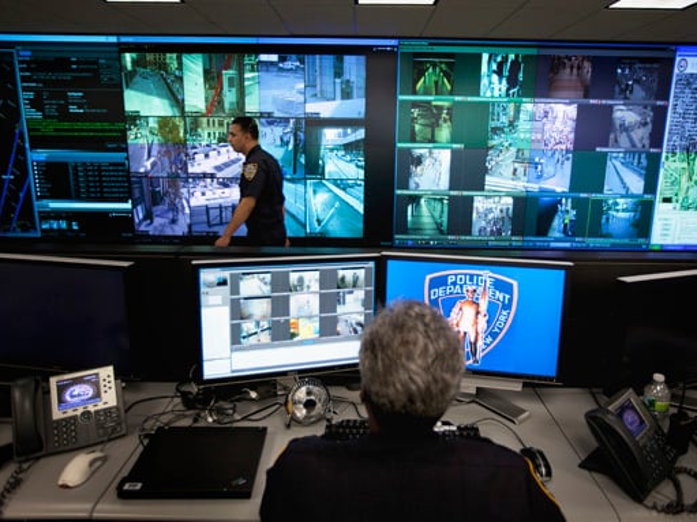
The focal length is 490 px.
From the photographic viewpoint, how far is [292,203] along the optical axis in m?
4.14

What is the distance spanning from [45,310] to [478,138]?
3358 mm

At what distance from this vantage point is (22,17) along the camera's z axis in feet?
11.5

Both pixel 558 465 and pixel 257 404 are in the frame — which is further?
pixel 257 404

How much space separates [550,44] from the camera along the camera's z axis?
3.84 metres

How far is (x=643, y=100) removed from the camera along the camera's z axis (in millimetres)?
3918

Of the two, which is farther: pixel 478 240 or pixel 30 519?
pixel 478 240

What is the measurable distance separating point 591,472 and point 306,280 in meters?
0.94

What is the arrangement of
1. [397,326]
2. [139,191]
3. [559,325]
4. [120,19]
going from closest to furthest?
[397,326]
[559,325]
[120,19]
[139,191]

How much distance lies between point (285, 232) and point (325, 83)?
1.23m

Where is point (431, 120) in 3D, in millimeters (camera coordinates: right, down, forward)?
(673, -1133, 3970)

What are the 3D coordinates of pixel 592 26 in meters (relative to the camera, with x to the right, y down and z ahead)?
(1.71, -1.64, 3.40)

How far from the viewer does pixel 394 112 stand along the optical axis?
3.95 m

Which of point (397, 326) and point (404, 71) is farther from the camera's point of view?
point (404, 71)

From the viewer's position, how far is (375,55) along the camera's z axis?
388cm

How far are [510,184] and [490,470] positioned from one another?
358 cm

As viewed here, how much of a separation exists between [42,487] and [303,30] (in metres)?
3.38

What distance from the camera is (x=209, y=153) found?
4080 mm

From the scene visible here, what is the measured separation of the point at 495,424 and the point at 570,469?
26cm

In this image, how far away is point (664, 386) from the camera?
1494mm

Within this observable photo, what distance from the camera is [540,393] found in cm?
168

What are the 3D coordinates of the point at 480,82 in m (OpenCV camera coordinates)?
(1.06, -1.42, 3.91)

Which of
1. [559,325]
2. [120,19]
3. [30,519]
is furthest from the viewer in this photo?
[120,19]
